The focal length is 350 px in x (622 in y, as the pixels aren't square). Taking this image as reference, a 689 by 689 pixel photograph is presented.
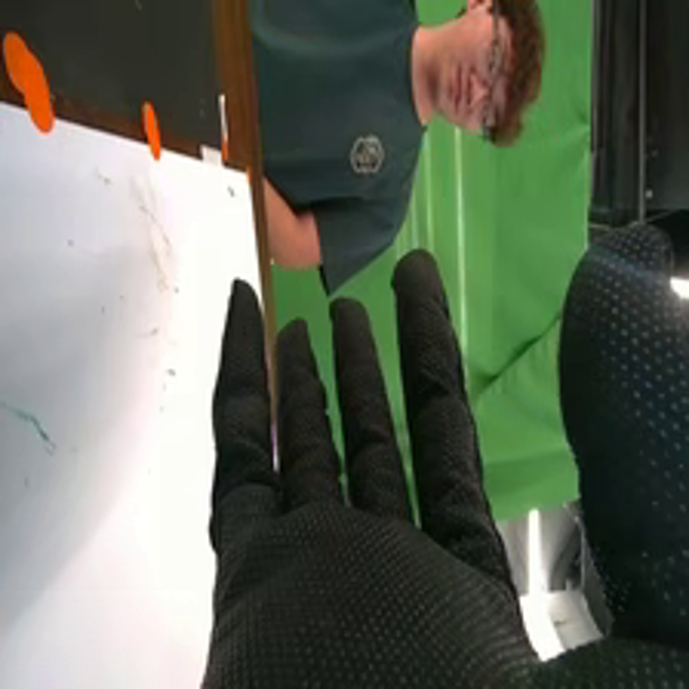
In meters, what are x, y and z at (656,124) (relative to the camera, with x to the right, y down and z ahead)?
(1.862, -0.739, 2.079)

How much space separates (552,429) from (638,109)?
1598 millimetres

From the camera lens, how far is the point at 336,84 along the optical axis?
0.776 meters

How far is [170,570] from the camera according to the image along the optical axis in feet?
0.719

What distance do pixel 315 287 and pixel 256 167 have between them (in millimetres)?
984

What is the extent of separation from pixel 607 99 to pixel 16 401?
312.8cm

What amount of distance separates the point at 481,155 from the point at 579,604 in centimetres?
303.4

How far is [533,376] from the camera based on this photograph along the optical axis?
4.690 ft

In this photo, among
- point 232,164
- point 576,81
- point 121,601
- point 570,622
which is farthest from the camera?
point 570,622

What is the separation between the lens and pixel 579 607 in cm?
317.6

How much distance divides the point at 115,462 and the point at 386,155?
74.5 centimetres

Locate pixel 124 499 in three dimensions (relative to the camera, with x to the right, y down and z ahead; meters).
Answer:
(-0.119, 0.047, 0.184)

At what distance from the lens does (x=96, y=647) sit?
16.1 centimetres

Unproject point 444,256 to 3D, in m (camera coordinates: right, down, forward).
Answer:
(0.388, -0.193, 1.396)

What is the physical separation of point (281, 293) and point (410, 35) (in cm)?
81.8

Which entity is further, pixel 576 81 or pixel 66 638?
pixel 576 81

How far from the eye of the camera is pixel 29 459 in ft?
0.447

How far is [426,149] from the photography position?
4.481 feet

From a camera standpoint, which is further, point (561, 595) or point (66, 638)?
point (561, 595)

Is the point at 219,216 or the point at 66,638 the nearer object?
the point at 66,638

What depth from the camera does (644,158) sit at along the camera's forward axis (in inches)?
85.28

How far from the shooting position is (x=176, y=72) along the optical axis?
259 mm

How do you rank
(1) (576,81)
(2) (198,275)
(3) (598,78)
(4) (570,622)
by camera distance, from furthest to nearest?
(4) (570,622) → (3) (598,78) → (1) (576,81) → (2) (198,275)
